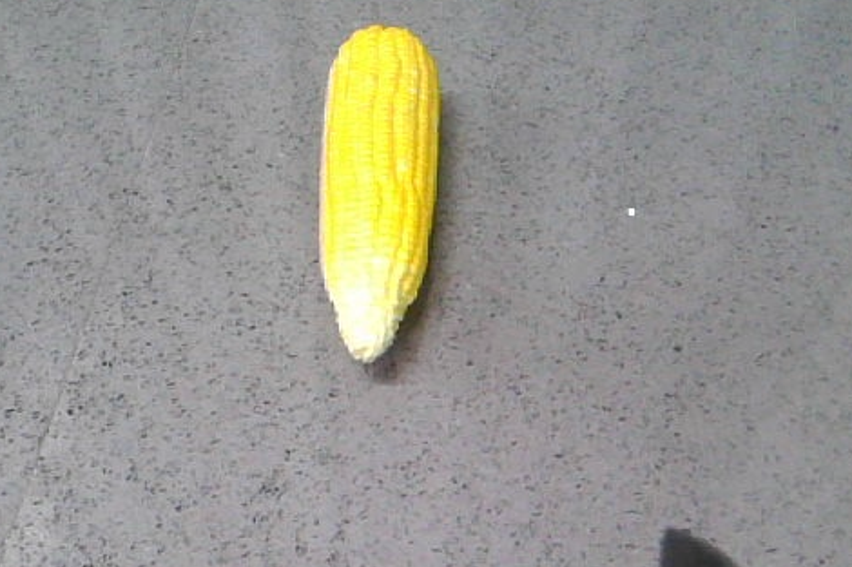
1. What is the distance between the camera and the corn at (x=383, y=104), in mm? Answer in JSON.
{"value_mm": 376}
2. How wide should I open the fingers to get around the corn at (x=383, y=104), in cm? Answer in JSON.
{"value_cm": 4.5}
